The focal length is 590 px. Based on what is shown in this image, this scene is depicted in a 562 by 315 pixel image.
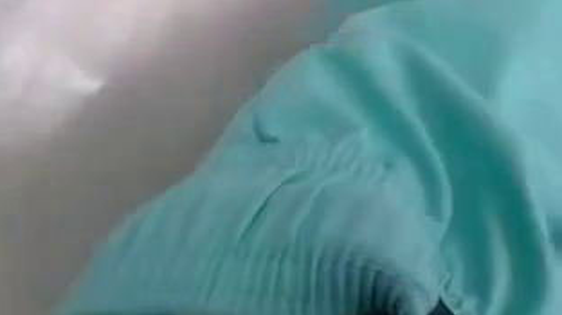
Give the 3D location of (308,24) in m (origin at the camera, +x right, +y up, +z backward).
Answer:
(0.011, 0.049, -0.223)

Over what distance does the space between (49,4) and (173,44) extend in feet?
0.121

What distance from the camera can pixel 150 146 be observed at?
19.2 cm

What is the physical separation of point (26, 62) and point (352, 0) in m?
0.121

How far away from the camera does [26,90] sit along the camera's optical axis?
172mm

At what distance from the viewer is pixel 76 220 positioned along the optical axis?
18.0 cm

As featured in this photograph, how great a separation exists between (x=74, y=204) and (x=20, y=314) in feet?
0.115

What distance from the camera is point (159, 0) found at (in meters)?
0.191

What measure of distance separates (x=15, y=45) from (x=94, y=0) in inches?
1.03

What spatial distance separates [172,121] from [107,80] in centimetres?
2.3

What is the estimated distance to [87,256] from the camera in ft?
0.598

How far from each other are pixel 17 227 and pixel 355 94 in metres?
0.103

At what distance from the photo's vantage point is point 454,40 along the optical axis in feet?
0.645

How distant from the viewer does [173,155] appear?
0.644 ft

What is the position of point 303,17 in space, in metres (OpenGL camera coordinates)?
(0.009, 0.051, -0.221)

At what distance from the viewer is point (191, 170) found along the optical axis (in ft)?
0.657

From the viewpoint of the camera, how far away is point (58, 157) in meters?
0.177

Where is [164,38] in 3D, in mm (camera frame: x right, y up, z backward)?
(-36, 37, -193)
